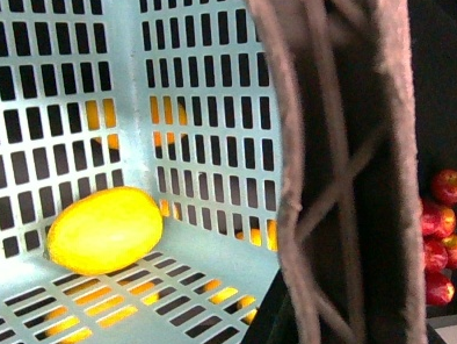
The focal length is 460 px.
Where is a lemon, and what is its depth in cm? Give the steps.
Pixel: (104, 229)
Endpoints: (51, 259), (158, 206)
Apparent size = √((158 − 51)² + (259 − 206)²) = 119 px
Actual size ≈ 7.8 cm
Depth = focal length × actual size ÷ apparent size = 460 × 7.8 ÷ 119 = 30.2 cm
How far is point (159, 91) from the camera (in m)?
0.327
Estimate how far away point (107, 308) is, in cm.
28.1
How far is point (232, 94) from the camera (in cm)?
28.9
